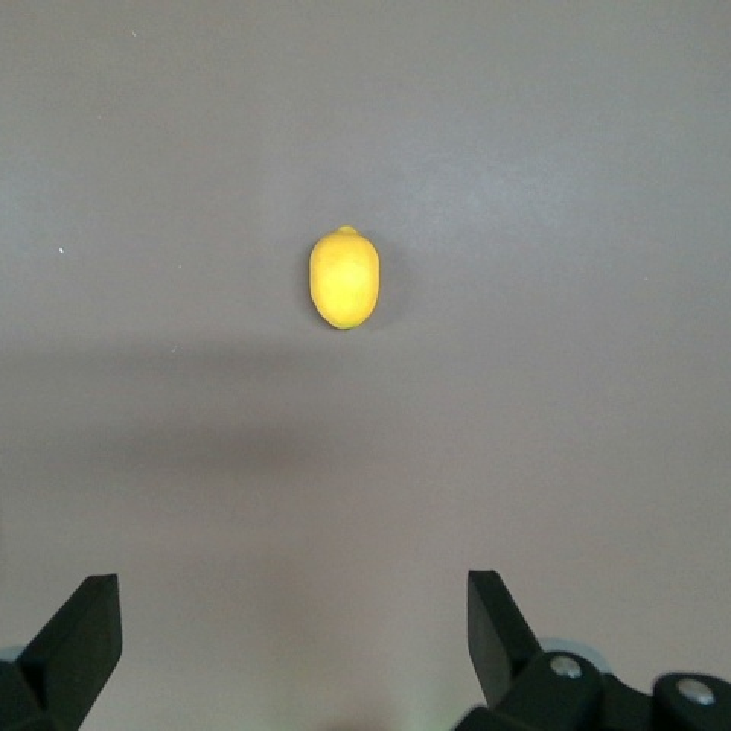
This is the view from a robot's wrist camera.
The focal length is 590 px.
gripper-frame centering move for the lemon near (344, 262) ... Right by 0.025m, up by 0.109m
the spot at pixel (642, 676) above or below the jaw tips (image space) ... Below
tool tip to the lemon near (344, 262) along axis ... 0.359m
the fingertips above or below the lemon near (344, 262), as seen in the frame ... Below
